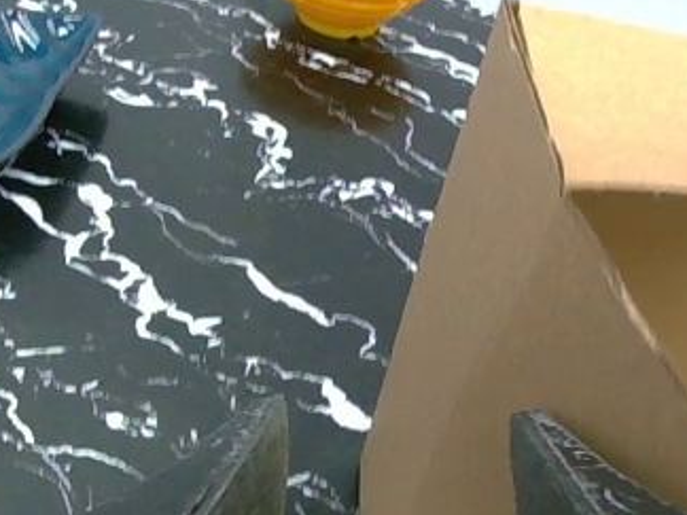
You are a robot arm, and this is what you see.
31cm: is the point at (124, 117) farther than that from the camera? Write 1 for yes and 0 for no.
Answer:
1
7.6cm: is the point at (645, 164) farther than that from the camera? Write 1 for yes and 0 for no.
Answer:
1
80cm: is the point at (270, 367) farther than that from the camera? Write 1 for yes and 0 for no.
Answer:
0
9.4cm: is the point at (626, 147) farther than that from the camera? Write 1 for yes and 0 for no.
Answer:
1
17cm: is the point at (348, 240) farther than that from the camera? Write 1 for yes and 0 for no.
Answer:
1
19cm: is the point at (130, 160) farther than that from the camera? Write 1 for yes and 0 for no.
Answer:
1
